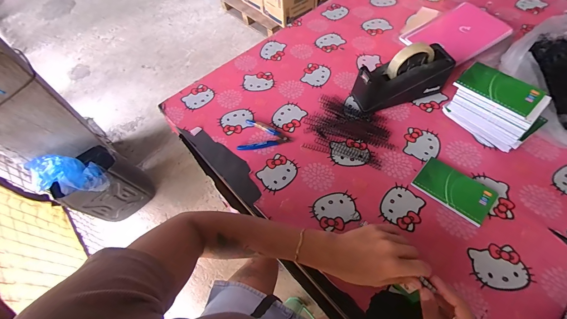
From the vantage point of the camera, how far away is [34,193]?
1.215 m

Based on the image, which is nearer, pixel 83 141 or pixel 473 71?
pixel 473 71

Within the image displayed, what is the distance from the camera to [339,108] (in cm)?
66.8

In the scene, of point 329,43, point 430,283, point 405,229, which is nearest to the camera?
point 430,283

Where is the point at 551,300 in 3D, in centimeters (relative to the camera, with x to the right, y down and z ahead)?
(41.8, 22.0, 43.5)

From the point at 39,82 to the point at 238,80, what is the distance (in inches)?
37.32

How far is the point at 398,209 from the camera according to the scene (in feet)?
1.738

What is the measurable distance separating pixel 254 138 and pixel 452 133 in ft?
1.442

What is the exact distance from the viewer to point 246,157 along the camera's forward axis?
0.618m

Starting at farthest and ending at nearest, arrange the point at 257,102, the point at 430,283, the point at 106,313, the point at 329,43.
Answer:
the point at 329,43, the point at 257,102, the point at 430,283, the point at 106,313

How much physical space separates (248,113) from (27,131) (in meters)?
1.164

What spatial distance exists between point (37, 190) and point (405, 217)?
1478 millimetres

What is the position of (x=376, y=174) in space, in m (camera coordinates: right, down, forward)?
(0.190, 0.031, 0.572)

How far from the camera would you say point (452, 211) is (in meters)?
0.517

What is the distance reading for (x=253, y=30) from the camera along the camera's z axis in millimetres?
2464

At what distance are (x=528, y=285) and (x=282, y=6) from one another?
7.067 ft

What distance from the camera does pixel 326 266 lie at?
393 millimetres

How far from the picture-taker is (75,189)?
123.8 cm

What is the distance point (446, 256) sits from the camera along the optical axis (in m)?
0.481

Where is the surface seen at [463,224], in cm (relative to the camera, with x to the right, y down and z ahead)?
(32.5, 11.7, 50.4)

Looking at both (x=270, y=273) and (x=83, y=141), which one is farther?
(x=83, y=141)

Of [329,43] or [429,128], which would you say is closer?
[429,128]

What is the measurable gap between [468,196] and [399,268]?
10.35 inches
